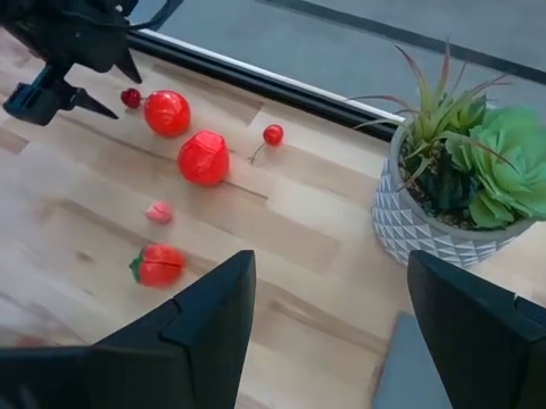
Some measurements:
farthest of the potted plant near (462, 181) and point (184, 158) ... point (184, 158)
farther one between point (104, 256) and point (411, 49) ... point (411, 49)
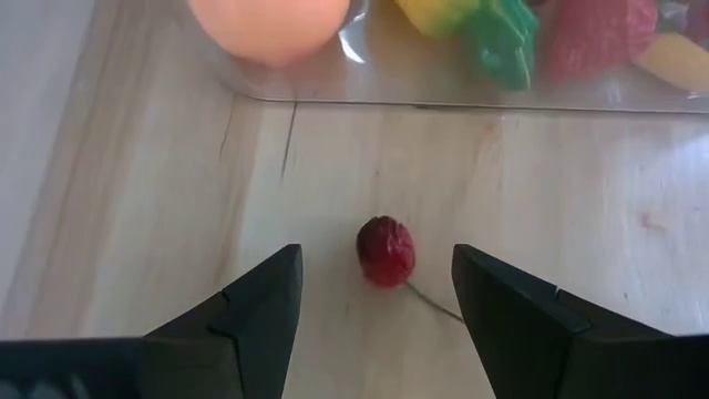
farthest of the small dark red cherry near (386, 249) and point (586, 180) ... point (586, 180)
